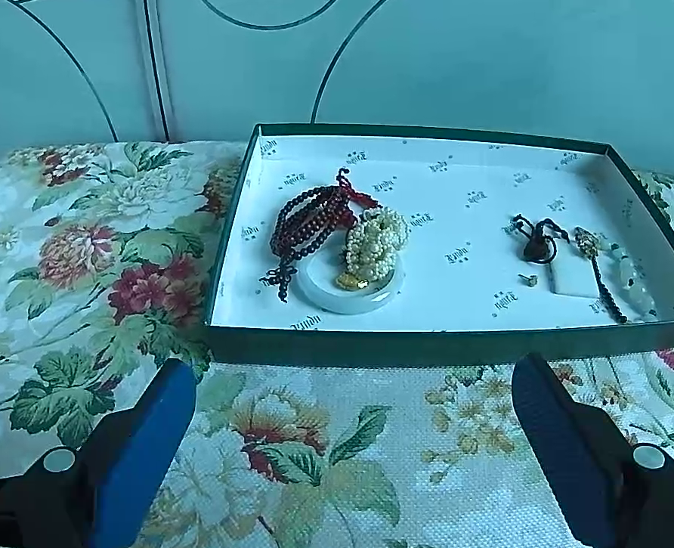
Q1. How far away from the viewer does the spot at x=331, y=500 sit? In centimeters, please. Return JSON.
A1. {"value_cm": 20}

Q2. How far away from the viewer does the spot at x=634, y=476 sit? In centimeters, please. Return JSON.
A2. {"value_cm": 7}

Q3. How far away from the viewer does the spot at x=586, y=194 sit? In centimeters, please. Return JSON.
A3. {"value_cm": 37}

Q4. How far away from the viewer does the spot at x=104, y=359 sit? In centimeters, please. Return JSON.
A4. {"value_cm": 25}

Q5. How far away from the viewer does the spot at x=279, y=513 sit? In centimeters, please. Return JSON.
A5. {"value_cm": 20}

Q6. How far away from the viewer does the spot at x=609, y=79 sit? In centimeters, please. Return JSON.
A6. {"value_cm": 38}

